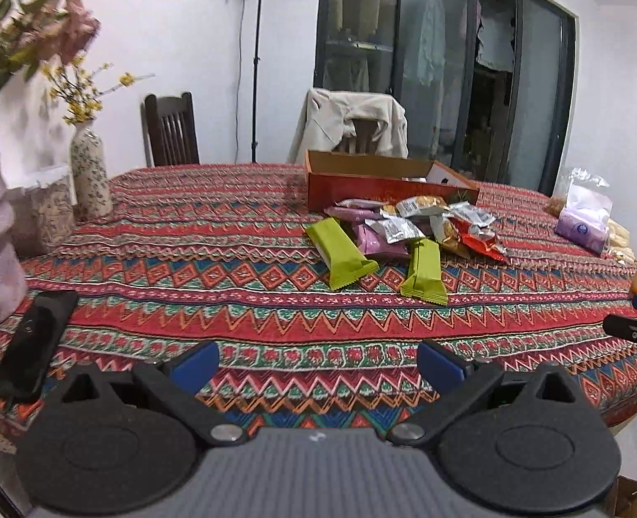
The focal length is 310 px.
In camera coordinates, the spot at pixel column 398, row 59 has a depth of 1.8 m.
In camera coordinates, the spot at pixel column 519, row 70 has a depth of 1.8 m.
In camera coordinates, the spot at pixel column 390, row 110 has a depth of 1.3 m.
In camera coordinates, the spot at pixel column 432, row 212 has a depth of 0.4 m.
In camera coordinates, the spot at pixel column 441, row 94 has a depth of 2.2 m.
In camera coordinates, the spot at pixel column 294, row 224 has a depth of 0.5 m.
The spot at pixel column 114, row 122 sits 0.6 m from the camera.
